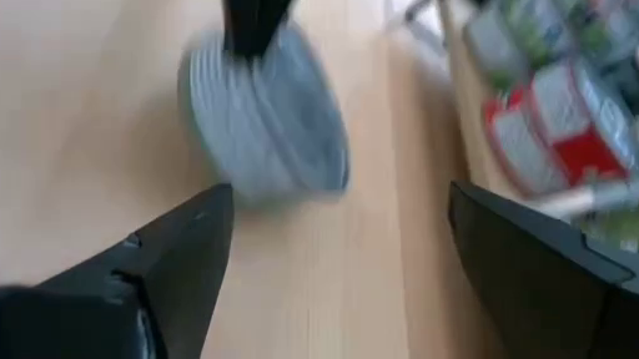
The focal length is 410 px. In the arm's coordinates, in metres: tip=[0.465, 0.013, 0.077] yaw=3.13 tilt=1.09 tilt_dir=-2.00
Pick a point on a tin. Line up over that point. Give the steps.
Tin: at (265, 129)
Spot straight below the gripper: (204, 264)
Offset right in the image ≈ -0.004 m
Offset up in the image ≈ 0.038 m
Image right, in the arm's axes = (cos(yaw), sin(yaw)) = (cos(3.13), sin(3.13)) = (-1.000, 0.012)
Image up, in the arm's axes = (-sin(yaw), cos(yaw)) = (-0.012, -1.000)
Move = offset right × image right + offset up × image up = -0.004 × (-1.000, 0.012) + 0.038 × (-0.012, -1.000) = (0.004, -0.038) m
Target = tip + move = (0.465, 0.013) + (0.004, -0.038) = (0.469, -0.025) m
Length of the move = √(0.004² + (-0.038)²) = 0.038 m
Lined up to begin with (within 0.02 m)? 0.038 ≥ 0.02, so no
